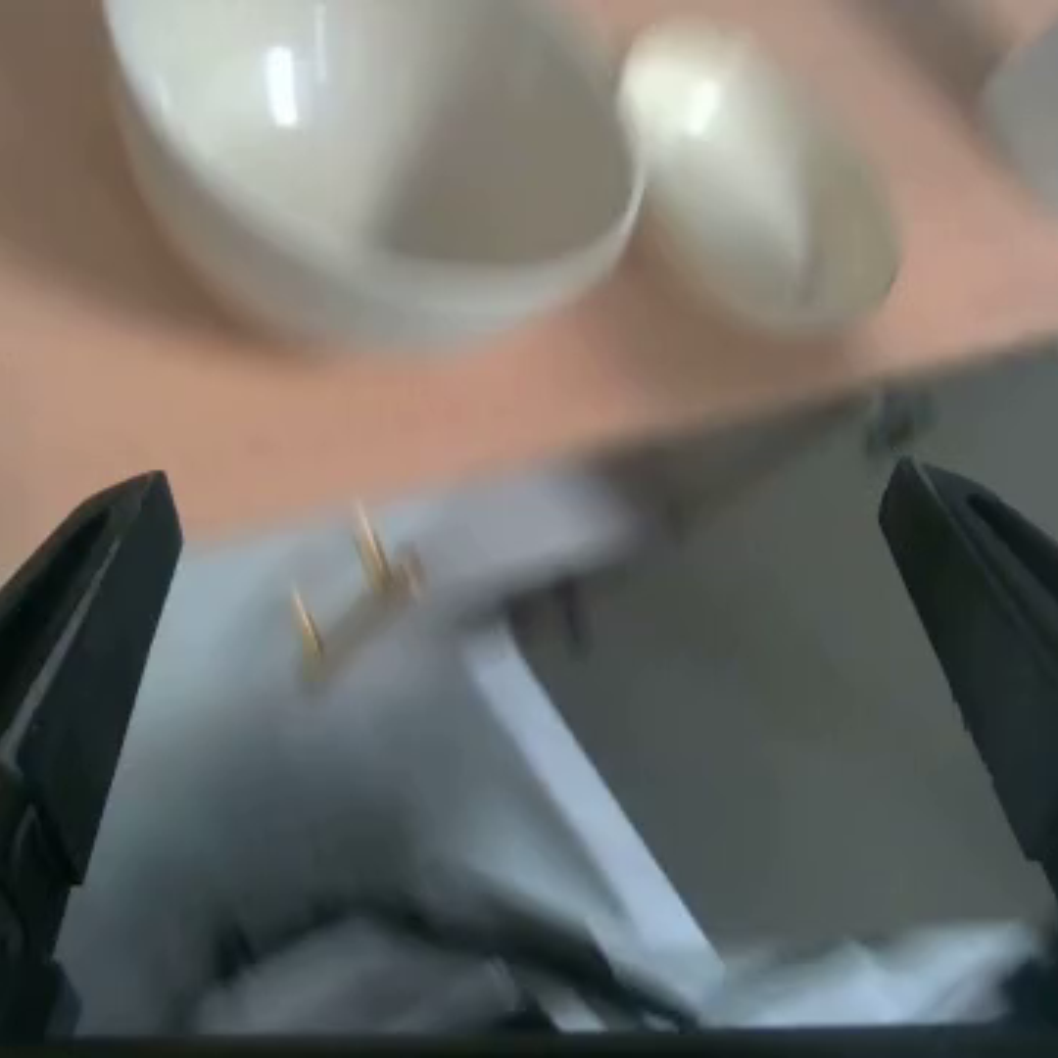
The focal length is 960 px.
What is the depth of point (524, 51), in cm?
30.1
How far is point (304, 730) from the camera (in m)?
1.024
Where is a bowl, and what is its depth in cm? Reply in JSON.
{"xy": [771, 224], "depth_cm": 40.2}
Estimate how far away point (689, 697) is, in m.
0.729
